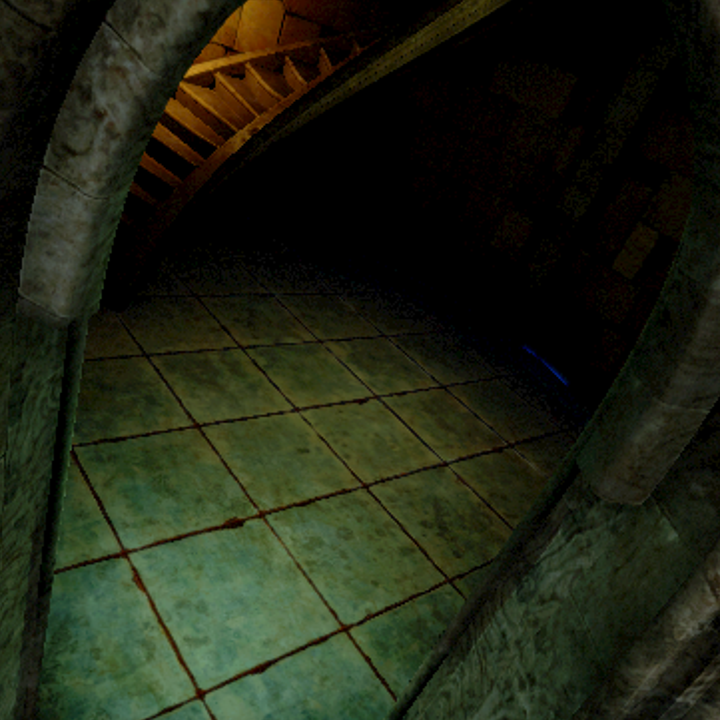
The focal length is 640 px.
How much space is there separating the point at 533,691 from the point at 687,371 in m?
0.99

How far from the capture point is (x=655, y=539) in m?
1.50

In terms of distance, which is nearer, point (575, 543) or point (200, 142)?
point (575, 543)

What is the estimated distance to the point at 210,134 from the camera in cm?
764

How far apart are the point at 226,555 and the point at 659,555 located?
352cm

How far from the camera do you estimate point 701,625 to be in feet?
4.42

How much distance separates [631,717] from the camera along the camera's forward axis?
1520 millimetres

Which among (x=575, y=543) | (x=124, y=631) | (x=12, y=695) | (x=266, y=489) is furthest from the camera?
(x=266, y=489)

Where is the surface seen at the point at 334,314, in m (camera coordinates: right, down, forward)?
(-0.37, -0.57, 8.52)

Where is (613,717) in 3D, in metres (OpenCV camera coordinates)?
(0.58, 0.84, 1.47)

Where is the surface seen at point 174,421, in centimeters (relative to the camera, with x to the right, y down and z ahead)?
(-165, 56, 548)

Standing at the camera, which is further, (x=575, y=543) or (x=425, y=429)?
(x=425, y=429)

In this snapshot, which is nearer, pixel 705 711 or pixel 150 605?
pixel 705 711

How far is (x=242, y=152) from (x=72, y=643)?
536 centimetres

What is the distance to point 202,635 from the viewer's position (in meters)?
3.82

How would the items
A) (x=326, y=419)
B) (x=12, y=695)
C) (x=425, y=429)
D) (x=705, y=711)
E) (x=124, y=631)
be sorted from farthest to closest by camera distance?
1. (x=425, y=429)
2. (x=326, y=419)
3. (x=124, y=631)
4. (x=12, y=695)
5. (x=705, y=711)

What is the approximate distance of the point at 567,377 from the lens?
904 centimetres

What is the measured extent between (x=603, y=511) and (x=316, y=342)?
6138mm

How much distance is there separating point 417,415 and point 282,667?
11.9ft

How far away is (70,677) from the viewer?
10.8 feet

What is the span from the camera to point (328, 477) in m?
5.59

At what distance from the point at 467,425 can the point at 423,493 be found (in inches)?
61.8

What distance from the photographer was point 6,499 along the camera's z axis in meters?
1.60
